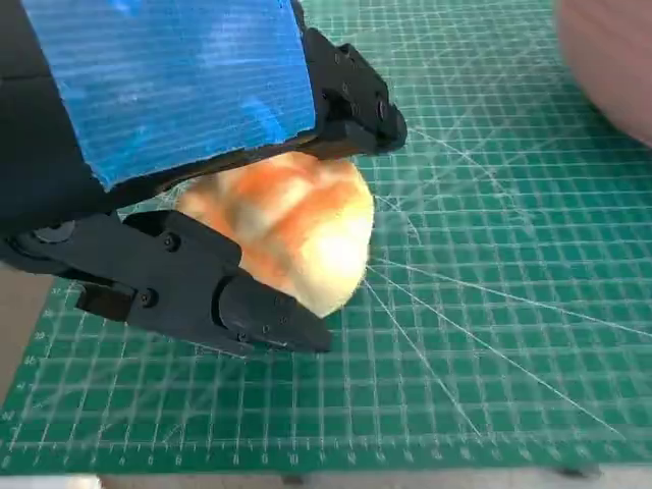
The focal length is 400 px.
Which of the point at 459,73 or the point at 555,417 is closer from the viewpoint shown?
the point at 555,417

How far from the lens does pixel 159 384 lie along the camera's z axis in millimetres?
146

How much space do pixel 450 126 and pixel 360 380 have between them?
150 millimetres

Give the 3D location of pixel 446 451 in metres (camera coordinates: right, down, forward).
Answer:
(0.041, 0.069, 0.133)

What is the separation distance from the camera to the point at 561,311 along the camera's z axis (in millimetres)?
160

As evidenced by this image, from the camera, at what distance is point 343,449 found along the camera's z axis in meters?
0.134

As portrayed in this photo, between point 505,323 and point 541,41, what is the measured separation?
21.6 centimetres

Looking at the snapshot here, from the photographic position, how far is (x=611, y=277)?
6.64 inches

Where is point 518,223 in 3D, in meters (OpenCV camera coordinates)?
(0.090, -0.011, 0.185)

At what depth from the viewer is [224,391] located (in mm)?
145

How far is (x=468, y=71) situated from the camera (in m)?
0.250

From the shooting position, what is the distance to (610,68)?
0.180m

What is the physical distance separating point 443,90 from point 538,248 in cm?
11.6

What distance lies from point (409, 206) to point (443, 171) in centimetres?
3.0

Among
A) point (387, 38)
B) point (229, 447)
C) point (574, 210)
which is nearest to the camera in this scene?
point (229, 447)

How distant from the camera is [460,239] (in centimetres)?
18.0

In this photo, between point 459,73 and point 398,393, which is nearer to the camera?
point 398,393

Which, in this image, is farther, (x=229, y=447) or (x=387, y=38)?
(x=387, y=38)

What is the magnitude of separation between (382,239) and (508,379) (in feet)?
0.247

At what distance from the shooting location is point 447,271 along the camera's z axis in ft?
0.562

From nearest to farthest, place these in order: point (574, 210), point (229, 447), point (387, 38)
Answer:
point (229, 447) < point (574, 210) < point (387, 38)

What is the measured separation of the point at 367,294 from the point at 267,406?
5.8cm

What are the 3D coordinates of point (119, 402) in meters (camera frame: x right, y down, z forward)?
(-0.074, 0.056, 0.143)
